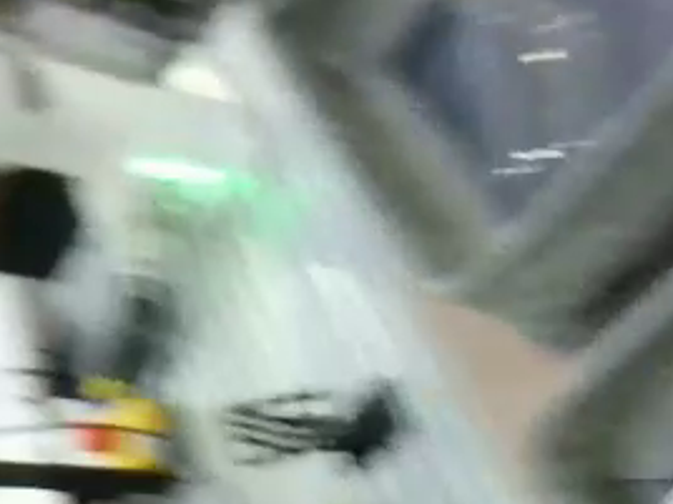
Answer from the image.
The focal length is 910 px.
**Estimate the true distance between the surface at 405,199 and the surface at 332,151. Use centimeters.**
Around 5 cm.

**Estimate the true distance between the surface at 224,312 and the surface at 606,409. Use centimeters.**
Around 59 cm.

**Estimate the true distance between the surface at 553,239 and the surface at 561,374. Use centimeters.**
Around 12 cm.

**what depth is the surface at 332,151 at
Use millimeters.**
Depth: 477 mm.

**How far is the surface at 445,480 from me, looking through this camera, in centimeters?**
The surface at 445,480 sits about 68 cm away.

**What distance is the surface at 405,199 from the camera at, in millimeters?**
499 mm.

